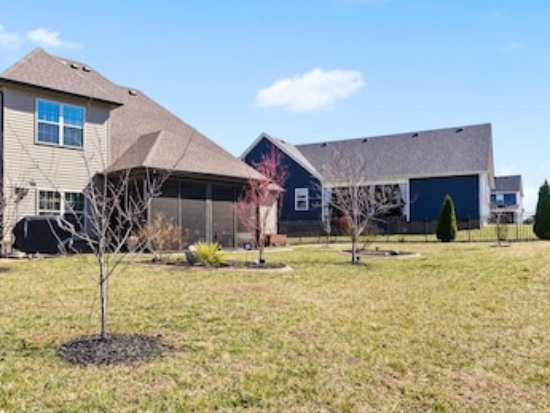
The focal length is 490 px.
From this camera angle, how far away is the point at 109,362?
15.6 ft

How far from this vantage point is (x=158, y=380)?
14.3 feet

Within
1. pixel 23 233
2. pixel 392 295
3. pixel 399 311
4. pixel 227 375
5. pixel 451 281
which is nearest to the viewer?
pixel 227 375

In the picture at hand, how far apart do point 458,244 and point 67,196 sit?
57.6 ft

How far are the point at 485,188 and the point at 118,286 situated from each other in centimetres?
3240

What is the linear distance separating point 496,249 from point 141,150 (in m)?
14.2

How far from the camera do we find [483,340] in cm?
641

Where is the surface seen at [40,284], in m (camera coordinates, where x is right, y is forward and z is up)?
(-4.90, 9.57, -1.64)

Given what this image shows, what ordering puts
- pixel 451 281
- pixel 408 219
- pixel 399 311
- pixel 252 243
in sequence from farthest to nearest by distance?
pixel 408 219, pixel 252 243, pixel 451 281, pixel 399 311

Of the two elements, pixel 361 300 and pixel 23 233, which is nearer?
pixel 361 300

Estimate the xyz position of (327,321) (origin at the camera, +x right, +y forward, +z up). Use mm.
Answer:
(700, 7116, -1627)

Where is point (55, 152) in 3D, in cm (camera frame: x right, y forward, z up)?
(-806, 1692, 200)

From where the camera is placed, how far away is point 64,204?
16660 millimetres

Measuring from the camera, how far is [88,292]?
8.74 meters

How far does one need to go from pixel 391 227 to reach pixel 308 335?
95.8ft

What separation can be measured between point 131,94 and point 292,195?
16.3 meters

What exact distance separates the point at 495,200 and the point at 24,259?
45.9 meters

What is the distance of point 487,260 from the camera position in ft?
52.2

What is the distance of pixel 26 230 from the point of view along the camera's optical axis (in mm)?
15493

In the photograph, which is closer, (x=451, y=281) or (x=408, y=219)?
(x=451, y=281)

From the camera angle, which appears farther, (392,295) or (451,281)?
(451,281)

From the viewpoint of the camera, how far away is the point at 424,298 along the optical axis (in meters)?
9.24

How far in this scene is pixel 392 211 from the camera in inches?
1426
